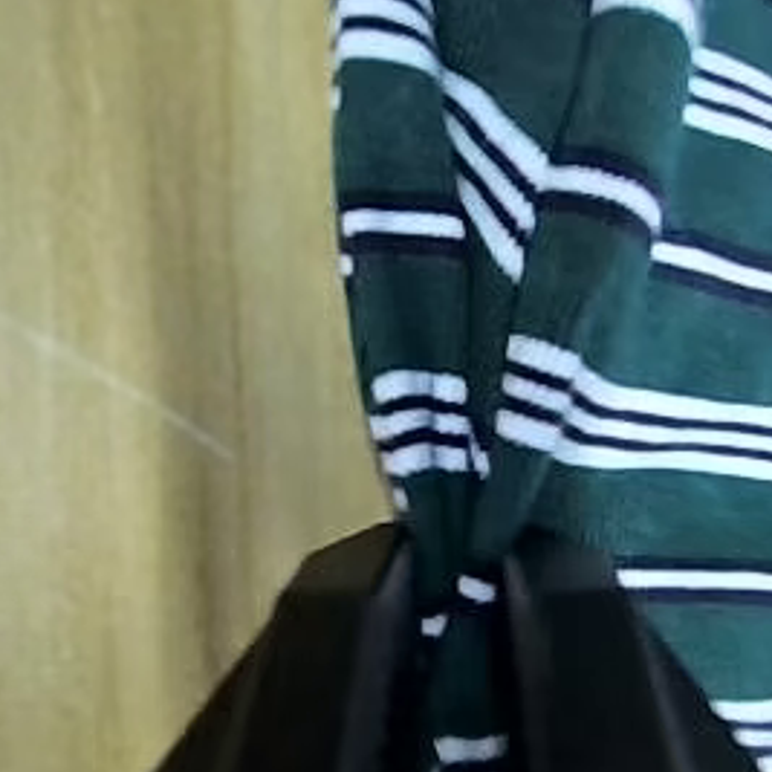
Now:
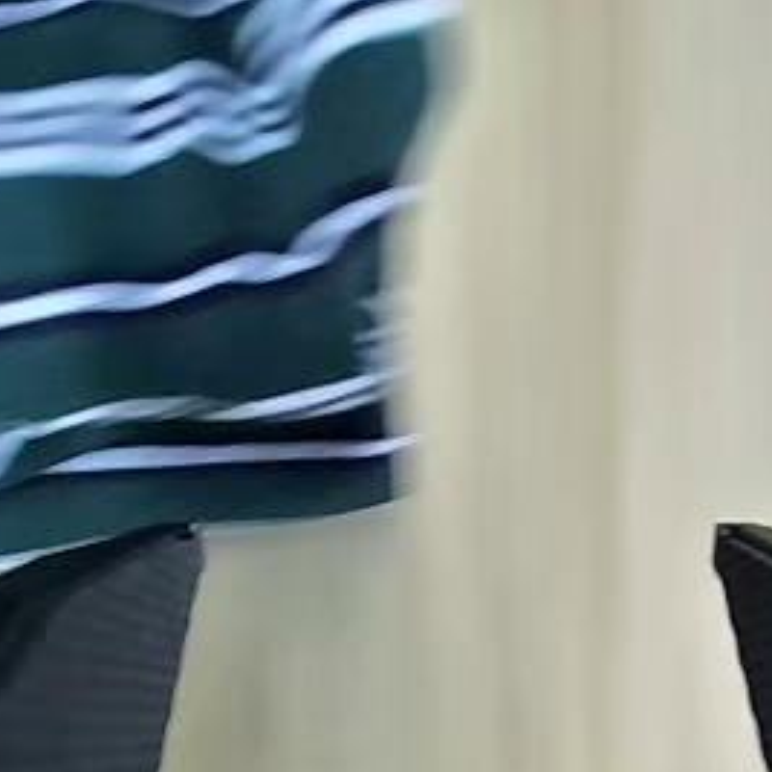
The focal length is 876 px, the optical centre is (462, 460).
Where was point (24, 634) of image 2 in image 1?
on the gripper
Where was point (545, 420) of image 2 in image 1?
out of view
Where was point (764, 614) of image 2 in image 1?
on the gripper
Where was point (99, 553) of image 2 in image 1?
on the gripper
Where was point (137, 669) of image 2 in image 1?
on the gripper
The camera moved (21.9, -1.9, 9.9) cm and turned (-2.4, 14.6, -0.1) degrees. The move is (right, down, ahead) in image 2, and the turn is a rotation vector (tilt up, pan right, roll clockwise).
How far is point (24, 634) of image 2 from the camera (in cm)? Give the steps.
Match in image 1: it moves with the camera, so can't triangulate
Estimated depth ≈ 6.9 cm
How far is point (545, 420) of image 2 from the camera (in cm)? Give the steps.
Match in image 1: out of view, so can't triangulate
Estimated depth ≈ 20.8 cm
